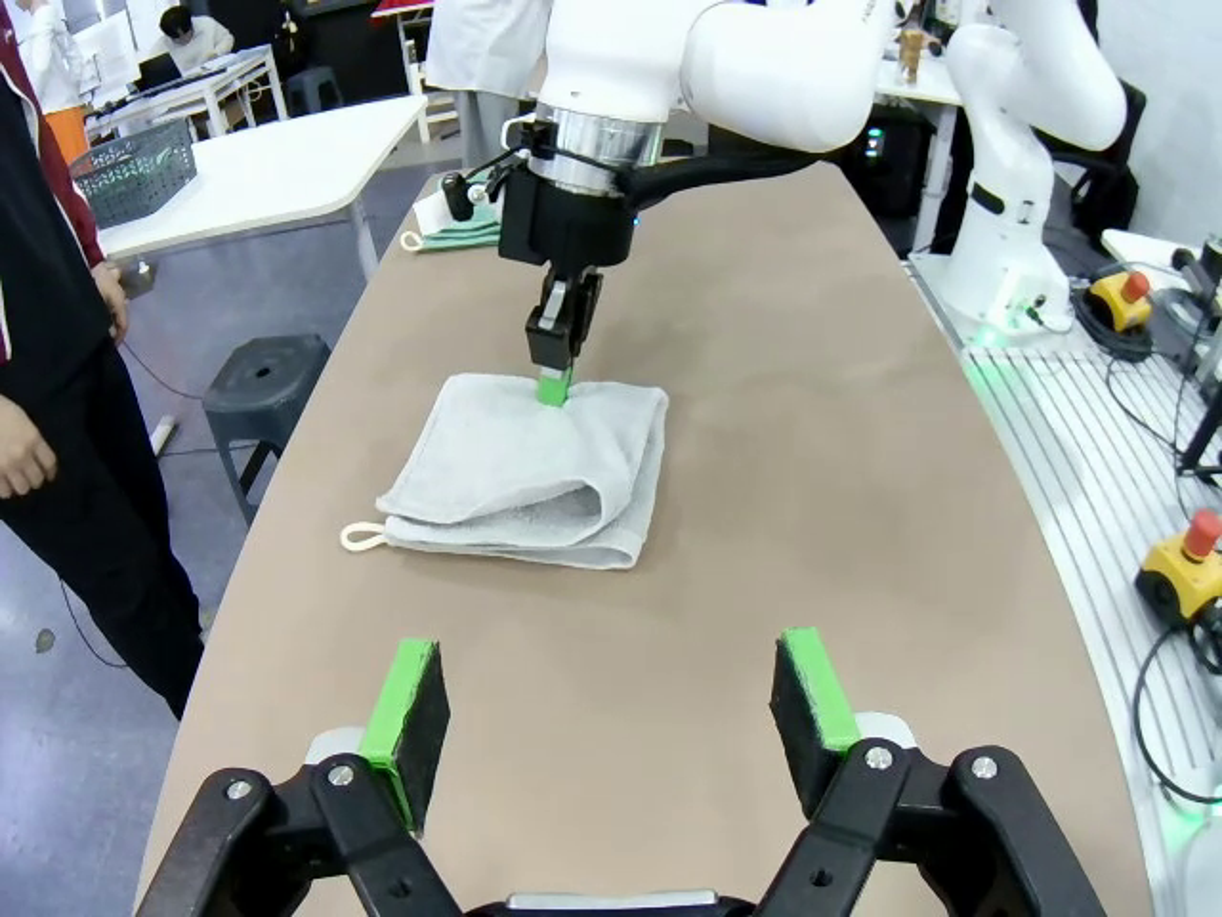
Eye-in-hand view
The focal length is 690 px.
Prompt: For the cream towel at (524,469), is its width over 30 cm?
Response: No.

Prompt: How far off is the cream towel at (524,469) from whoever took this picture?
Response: Approximately 0.512 m.

